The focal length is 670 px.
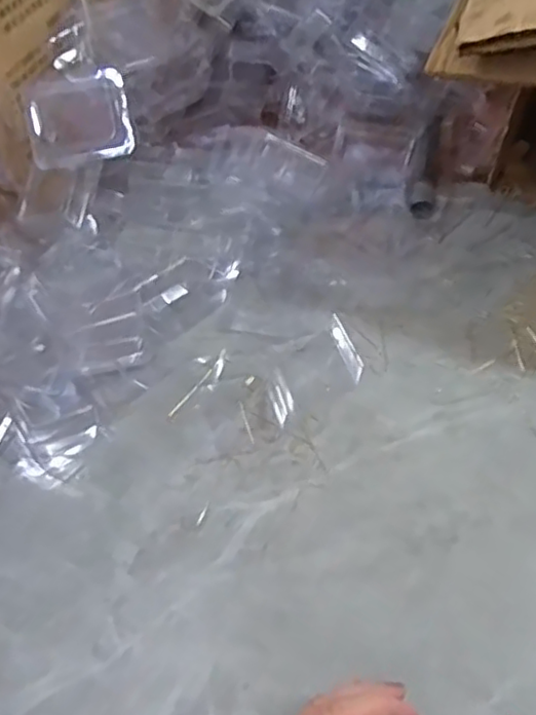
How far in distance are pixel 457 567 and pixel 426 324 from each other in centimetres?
21.9

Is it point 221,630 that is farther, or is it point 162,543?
point 162,543

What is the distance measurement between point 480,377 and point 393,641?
219 millimetres

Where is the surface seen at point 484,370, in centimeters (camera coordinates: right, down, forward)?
(17.1, 1.1, 53.0)

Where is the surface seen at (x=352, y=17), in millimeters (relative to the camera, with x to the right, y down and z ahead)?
(84, -335, 666)

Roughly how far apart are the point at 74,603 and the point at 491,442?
30.5 centimetres

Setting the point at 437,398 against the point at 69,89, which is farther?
the point at 69,89

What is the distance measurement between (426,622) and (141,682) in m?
0.17

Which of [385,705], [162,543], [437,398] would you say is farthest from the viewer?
[437,398]

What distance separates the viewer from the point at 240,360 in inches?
21.88

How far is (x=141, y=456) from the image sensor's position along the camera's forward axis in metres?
0.50

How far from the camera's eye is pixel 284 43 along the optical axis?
0.70 metres

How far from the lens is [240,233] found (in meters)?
0.66

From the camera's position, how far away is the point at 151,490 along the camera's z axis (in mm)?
481

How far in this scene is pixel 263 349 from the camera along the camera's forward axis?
56.6 cm

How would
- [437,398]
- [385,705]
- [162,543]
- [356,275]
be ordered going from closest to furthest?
[385,705] < [162,543] < [437,398] < [356,275]

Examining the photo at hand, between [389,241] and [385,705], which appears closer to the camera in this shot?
[385,705]

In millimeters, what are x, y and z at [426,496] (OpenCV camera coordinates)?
(108, 95, 458)

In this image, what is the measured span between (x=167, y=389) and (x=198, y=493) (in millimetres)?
100

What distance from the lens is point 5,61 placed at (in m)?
0.62

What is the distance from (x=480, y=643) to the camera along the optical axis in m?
0.39

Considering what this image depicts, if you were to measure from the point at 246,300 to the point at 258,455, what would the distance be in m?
0.17

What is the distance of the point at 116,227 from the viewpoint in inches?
27.24
